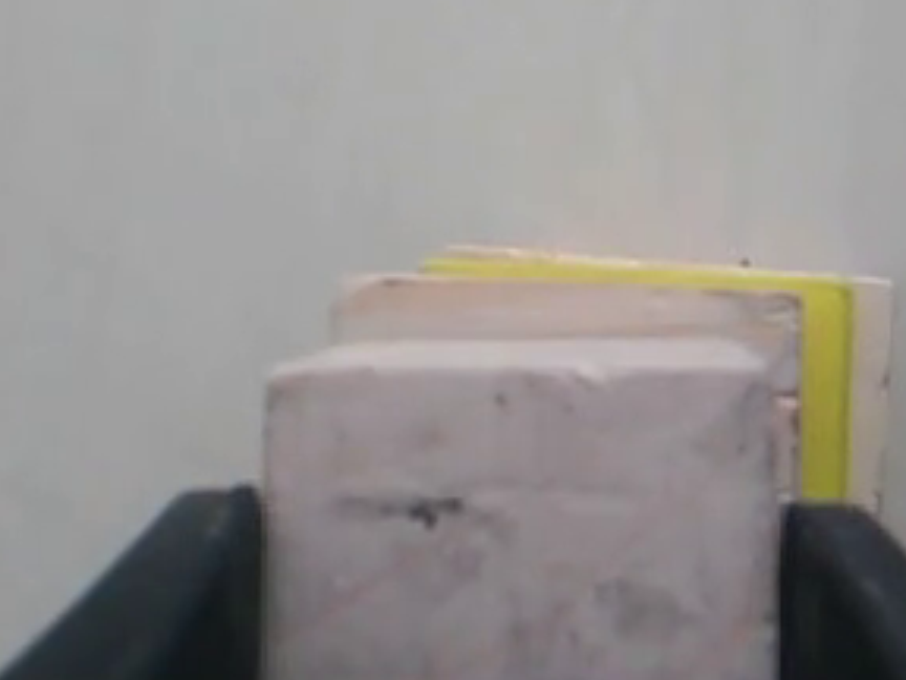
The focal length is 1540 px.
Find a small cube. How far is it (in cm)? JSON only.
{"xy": [473, 662], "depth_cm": 9.0}
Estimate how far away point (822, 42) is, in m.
0.348
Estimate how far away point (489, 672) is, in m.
0.089
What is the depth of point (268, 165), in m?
0.367
